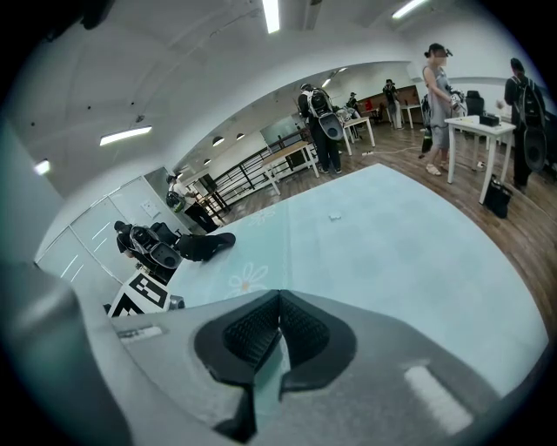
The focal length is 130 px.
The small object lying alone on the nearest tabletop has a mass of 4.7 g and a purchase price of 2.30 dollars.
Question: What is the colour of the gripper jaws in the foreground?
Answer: Black.

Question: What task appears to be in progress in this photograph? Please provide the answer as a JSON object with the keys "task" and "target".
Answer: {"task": "holding a gripper over a tabletop, possibly to pick up an item", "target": "possibly the small item lying on the tabletop"}

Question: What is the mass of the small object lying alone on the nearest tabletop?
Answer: 4.7 g.

Question: How far does the camera sit from the mat at 391,244, in inches?
Answer: 9.1 inches

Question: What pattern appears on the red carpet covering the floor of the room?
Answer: The floor is brown and wood-like, not red carpet.

